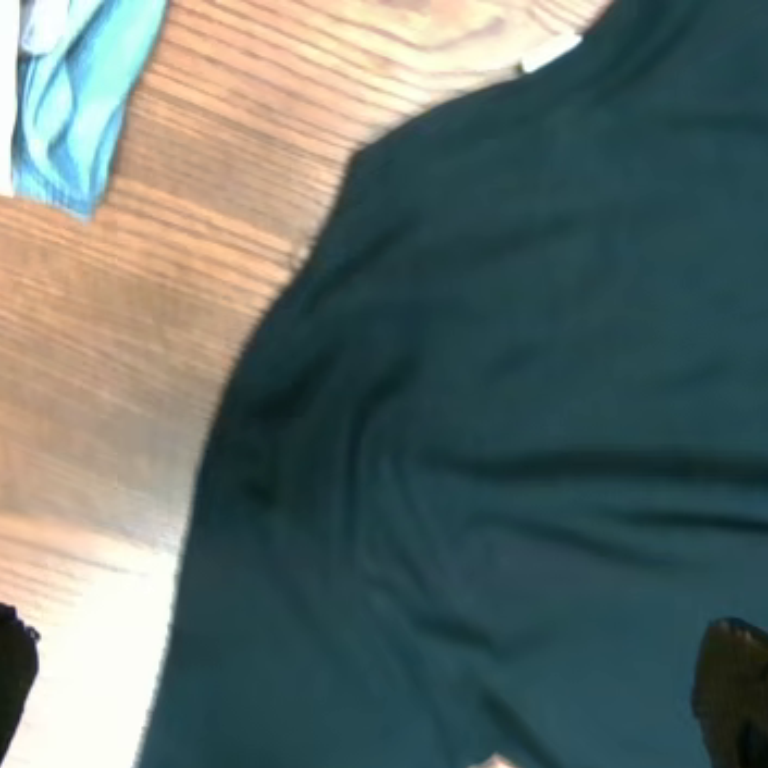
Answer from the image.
**Estimate how far the black T-shirt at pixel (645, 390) sits to the left or right of the gripper tips.**
Best guess: 133mm to the right.

**how far is the black T-shirt in front of gripper along the direction its pointing**
229mm in the pointing direction.

